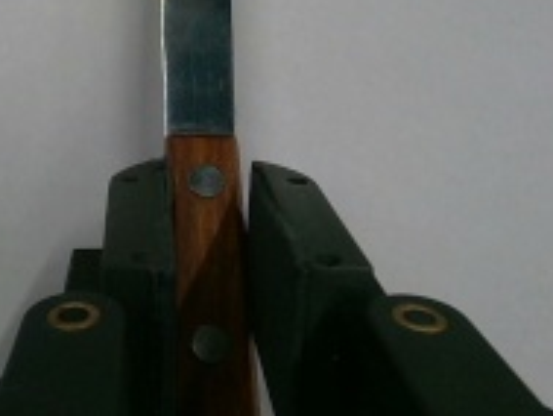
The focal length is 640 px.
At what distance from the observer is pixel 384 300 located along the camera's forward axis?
7.7 centimetres

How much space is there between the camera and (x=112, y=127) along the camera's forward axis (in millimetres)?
133

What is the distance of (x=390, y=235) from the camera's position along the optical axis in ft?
0.44

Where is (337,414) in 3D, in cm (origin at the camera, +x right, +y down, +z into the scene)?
(0.7, 2.5, 8.1)

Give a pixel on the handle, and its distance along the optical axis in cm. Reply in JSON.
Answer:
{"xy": [206, 221], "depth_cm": 9.6}

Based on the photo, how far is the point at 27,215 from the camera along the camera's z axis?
12.2 cm

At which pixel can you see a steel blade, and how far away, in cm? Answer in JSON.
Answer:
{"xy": [200, 45], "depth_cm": 11.0}

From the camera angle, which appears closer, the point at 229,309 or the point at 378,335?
the point at 378,335

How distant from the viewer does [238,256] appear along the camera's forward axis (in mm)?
95

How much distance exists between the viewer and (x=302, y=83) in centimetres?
14.4

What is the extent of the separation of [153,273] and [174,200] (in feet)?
0.08

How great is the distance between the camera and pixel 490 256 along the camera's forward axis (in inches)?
5.36

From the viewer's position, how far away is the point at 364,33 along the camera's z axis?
15.2 cm

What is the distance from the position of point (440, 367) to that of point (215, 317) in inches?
1.36

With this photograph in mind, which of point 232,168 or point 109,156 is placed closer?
point 232,168

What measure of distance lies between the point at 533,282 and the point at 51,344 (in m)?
0.10

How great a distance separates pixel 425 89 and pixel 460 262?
0.130 ft

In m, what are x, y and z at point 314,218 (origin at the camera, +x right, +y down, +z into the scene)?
(0.005, 0.001, 0.087)

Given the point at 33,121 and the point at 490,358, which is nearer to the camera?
the point at 490,358
